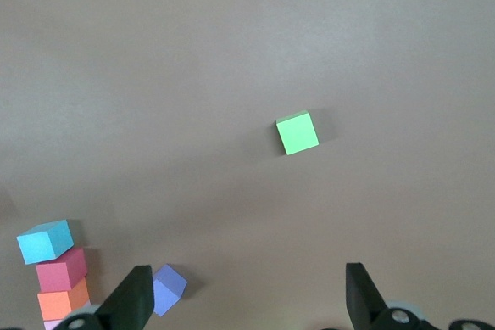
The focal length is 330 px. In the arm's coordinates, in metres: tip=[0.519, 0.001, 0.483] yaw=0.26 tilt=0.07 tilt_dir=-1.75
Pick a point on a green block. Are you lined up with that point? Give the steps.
Green block: at (296, 128)
Where the gripper would land: (271, 135)
Error right in the picture ~ 0.046 m
Error up in the picture ~ 0.020 m
Picture right, in the arm's axes = (cos(yaw), sin(yaw)) = (cos(0.26), sin(0.26)) = (0.966, 0.257)
Picture up, in the arm's axes = (-sin(yaw), cos(yaw)) = (-0.257, 0.966)
Move = error right * picture right + error up * picture up = 0.046 * (0.966, 0.257) + 0.020 * (-0.257, 0.966) = (0.039, 0.031) m
New position = tip + move = (0.519, 0.001) + (0.039, 0.031) = (0.558, 0.032) m
Length of the move = sqrt(0.039**2 + 0.031**2) = 0.050 m
Lined up (within 0.02 m)? 0.050 >= 0.02, so no
